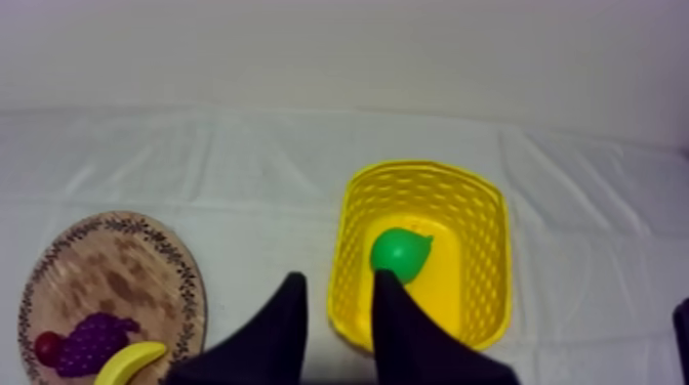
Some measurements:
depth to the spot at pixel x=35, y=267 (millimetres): 440
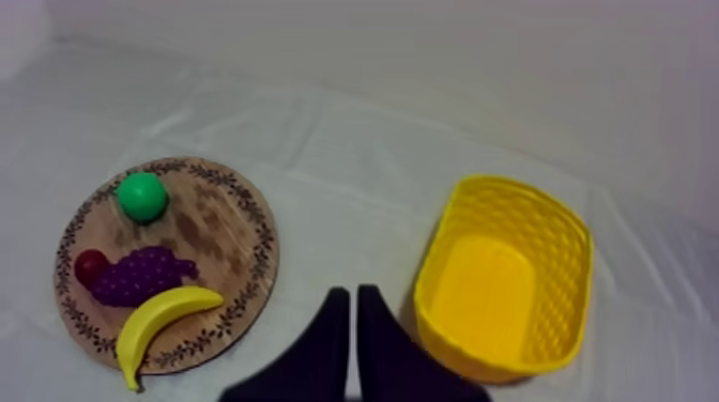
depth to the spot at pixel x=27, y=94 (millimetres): 607
